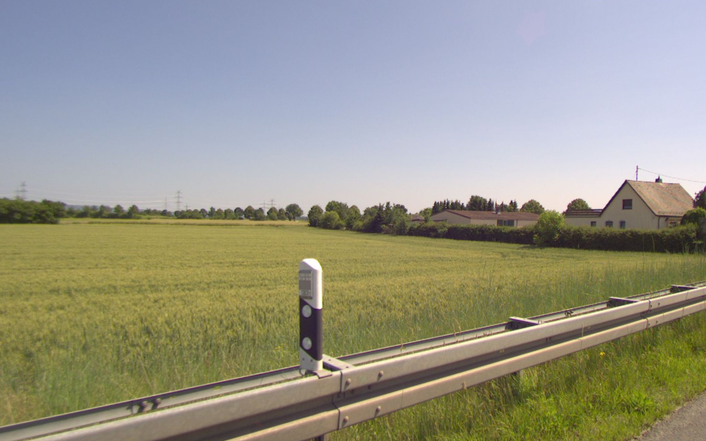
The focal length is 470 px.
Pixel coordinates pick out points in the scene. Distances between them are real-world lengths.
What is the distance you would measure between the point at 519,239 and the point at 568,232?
7.97 meters

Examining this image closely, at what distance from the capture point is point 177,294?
43.5ft

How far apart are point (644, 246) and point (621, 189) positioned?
866 inches

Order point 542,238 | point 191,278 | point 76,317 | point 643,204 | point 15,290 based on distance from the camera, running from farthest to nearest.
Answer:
point 643,204, point 542,238, point 191,278, point 15,290, point 76,317

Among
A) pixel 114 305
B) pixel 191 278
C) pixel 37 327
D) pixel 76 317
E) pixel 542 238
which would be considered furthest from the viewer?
pixel 542 238

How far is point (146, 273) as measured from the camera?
20.1 m

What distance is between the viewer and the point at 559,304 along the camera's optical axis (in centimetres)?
725

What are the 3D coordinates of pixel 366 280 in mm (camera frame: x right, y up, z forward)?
(510, -2128, 17240)

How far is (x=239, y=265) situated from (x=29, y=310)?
13.8m

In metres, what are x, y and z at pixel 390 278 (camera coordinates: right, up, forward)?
(1.45, -2.11, 17.71)

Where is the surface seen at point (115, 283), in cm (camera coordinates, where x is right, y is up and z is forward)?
(-801, -206, 1668)

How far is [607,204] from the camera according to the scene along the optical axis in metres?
60.6

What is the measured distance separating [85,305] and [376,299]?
6.44 meters

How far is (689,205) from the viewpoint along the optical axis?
187ft

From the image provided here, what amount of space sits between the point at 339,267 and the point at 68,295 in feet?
39.3

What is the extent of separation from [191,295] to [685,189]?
67415 mm

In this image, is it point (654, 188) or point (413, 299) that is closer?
point (413, 299)

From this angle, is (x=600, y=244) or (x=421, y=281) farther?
(x=600, y=244)

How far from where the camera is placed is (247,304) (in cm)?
1099

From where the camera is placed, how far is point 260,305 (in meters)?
10.6

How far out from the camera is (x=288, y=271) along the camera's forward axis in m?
21.7

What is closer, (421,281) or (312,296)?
(312,296)

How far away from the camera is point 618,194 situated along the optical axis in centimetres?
5945
